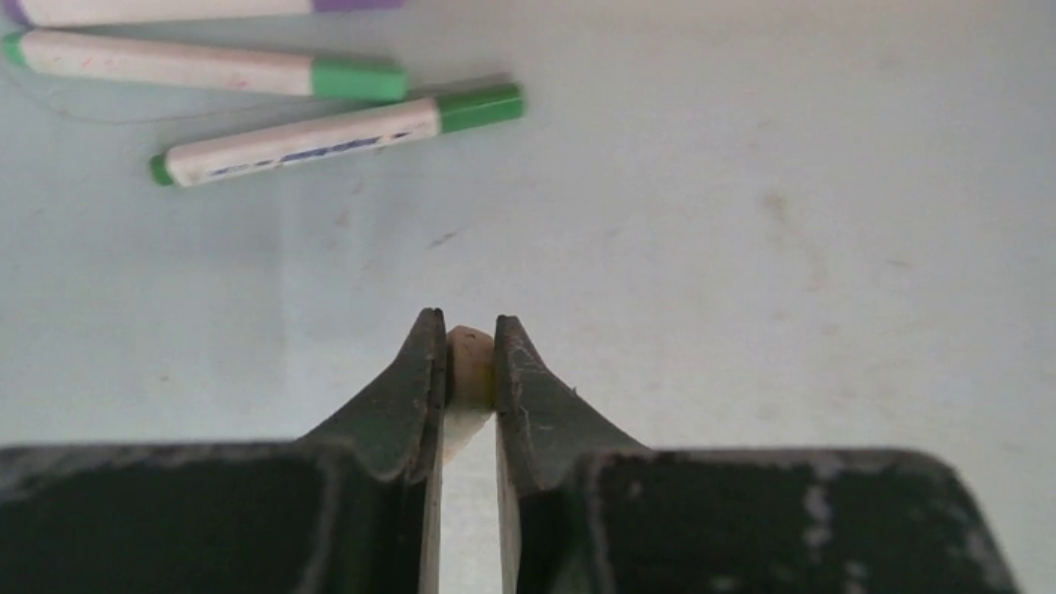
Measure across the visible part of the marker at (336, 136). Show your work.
Real size ≈ 12.2 cm
Endpoints: (151, 172), (523, 100)
Size in pixels = √((523 - 151)² + (172 - 100)²) = 379 px
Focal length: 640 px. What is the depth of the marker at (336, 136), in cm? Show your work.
Distance = focal length × real size / size in pixels = 640 × 12.2 / 379 = 20.6 cm
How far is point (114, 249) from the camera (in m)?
0.210
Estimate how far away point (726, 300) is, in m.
0.237
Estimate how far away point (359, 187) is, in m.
0.218
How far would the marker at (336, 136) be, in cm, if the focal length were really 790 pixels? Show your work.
Distance = focal length × real size / size in pixels = 790 × 12.2 / 379 = 25.4 cm
